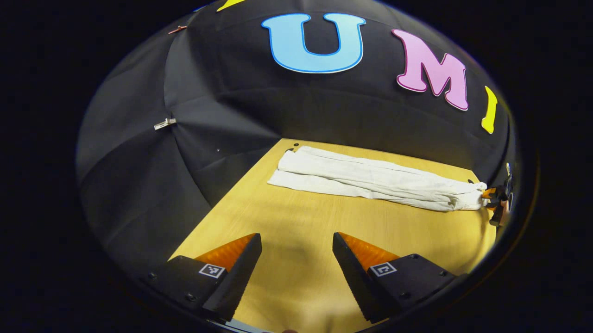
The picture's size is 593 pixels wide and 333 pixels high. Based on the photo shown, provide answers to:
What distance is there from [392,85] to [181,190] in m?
0.95

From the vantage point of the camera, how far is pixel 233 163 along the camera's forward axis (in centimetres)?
65.6

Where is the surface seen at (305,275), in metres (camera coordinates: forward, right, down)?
(0.207, 0.017, 0.221)

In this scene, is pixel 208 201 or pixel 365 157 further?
pixel 208 201

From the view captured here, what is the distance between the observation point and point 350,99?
1.341ft

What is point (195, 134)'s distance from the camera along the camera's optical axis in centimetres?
52.2

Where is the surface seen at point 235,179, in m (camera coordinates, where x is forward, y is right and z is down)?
(0.691, -0.302, 0.057)

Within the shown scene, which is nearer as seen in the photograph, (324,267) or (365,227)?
(324,267)

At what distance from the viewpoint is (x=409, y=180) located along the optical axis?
38.8 centimetres

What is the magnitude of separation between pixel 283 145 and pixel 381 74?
19.33 inches

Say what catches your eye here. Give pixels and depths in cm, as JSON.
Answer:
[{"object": "table", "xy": [296, 217], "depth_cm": 32.9}]

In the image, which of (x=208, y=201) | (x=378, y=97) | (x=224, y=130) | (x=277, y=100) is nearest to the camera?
(x=378, y=97)

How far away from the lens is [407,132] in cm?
42.5

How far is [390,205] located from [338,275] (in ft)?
0.82

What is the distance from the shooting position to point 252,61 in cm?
37.1

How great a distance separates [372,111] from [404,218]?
39.0 cm

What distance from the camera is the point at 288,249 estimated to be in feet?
0.84

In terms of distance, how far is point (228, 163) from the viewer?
646 millimetres
